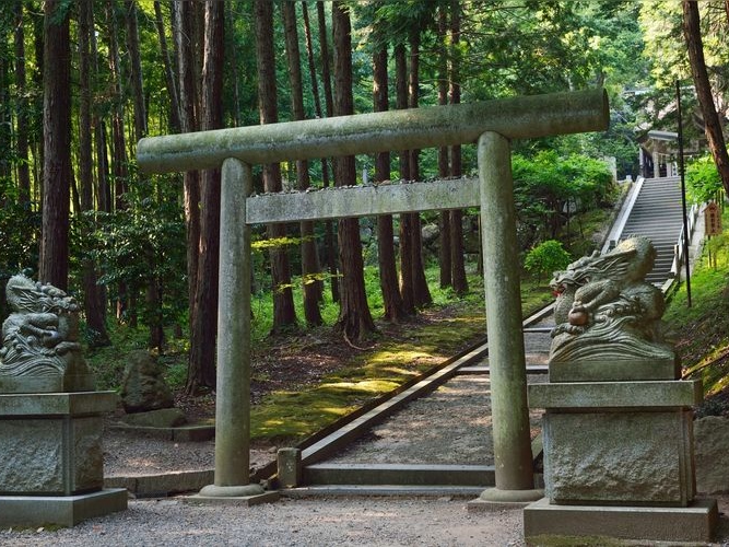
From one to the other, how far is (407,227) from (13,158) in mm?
10102

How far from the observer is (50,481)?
8.56 meters

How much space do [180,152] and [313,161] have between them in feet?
88.2

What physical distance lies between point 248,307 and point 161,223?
9274mm

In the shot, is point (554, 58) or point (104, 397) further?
point (554, 58)

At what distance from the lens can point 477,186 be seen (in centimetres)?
927

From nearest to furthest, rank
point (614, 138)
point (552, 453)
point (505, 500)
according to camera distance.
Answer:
point (552, 453) < point (505, 500) < point (614, 138)

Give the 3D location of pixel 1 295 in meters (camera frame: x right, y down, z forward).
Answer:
(-6.83, 0.42, 18.02)

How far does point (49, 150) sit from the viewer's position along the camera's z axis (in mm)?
14234

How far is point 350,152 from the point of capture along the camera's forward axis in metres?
9.82

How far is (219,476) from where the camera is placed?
9.90 metres

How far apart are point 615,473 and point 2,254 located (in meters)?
12.4

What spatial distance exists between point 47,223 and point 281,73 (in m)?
20.8

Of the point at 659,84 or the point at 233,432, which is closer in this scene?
the point at 233,432

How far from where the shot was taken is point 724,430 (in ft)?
28.5

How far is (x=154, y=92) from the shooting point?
3214cm

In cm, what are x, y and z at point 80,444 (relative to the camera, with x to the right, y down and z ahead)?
(-257, 155, 867)

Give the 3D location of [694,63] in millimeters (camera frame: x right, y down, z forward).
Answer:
(4522, -2867, 13125)

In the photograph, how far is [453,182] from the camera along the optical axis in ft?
30.7

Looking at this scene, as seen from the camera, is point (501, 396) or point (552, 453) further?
point (501, 396)

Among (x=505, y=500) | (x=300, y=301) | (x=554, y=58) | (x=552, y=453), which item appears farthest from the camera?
(x=300, y=301)

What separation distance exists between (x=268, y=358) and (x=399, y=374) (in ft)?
11.2

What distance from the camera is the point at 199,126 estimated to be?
1970 cm
